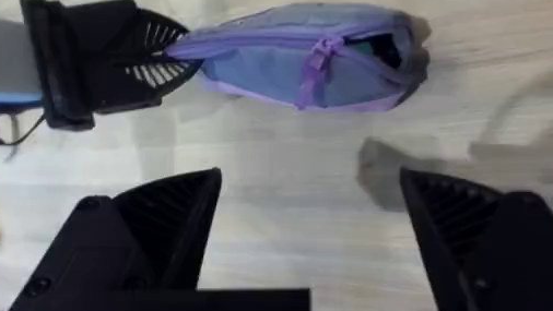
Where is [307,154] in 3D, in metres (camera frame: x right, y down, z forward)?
(0.030, -0.001, 0.385)

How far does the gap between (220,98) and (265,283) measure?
0.665 feet

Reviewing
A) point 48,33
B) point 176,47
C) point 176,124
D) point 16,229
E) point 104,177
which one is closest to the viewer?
point 48,33

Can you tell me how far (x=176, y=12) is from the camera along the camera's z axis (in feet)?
1.504

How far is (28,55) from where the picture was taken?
299mm

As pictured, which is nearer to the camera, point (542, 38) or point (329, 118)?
point (542, 38)

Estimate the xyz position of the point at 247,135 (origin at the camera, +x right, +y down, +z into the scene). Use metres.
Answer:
(-0.030, -0.021, 0.421)

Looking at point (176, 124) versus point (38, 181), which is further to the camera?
point (38, 181)

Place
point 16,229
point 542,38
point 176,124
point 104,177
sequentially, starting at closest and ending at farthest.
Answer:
point 542,38, point 176,124, point 104,177, point 16,229

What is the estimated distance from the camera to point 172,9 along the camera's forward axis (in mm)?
462

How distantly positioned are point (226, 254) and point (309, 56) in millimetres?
260

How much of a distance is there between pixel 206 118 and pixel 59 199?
0.315 m

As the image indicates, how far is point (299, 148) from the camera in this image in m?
0.389

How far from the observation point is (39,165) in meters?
0.639

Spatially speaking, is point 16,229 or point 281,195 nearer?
point 281,195

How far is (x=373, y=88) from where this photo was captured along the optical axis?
0.298m

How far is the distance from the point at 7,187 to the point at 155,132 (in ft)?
1.227

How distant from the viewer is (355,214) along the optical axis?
0.363 meters

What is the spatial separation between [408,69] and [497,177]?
108 mm

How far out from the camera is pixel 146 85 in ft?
1.095

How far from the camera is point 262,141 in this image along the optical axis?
0.411 meters

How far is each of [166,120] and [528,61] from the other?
0.376 metres

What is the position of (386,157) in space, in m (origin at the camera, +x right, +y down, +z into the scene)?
(0.096, 0.002, 0.342)
